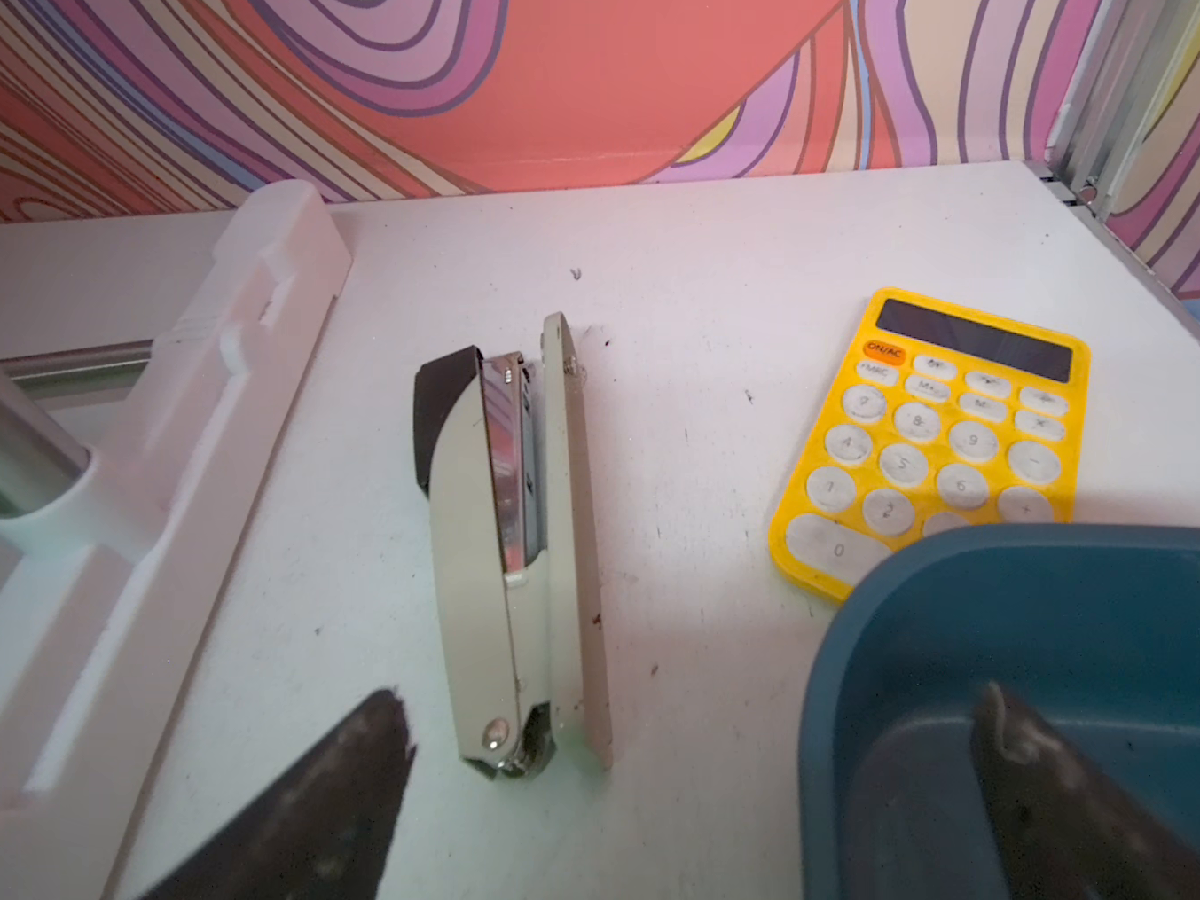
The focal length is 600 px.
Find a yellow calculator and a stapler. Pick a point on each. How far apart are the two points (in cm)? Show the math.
Yellow calculator: pixel (952, 413), depth ≈ 22.3 cm
Stapler: pixel (497, 413), depth ≈ 21.5 cm
Gap across the image ≈ 16.8 cm
Depth gap = 22.3 - 21.5 = 0.8 cm
Total distance = √(gap across the image² + depth gap²) = √(16.8² + 0.8²) = 16.8 cm
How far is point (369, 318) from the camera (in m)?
0.299
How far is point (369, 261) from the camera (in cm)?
33.3
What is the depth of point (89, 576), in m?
0.164
